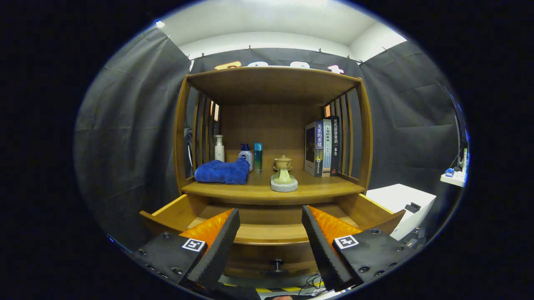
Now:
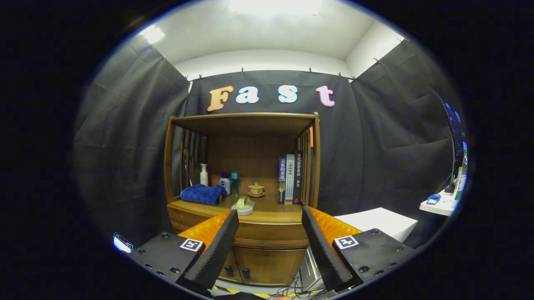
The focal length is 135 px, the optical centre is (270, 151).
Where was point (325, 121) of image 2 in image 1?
hidden
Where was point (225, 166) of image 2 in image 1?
[244, 138]
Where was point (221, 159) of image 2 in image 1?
[239, 131]
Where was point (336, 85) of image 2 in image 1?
[346, 66]
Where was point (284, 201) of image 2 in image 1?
[322, 173]
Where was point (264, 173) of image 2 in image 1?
[290, 144]
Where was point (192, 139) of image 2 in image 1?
[206, 105]
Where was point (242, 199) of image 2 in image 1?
[284, 170]
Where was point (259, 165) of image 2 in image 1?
[284, 136]
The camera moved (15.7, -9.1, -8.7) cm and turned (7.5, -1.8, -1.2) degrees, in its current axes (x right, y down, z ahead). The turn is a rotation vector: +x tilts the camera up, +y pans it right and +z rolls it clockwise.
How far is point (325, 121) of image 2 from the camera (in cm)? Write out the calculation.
Match in image 1: hidden, so can't triangulate
Depth by eye ≈ 112.4 cm
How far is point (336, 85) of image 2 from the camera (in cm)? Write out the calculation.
Match in image 1: (346, 66)
Lens distortion: too large to triangulate
Depth by eye ≈ 116.1 cm
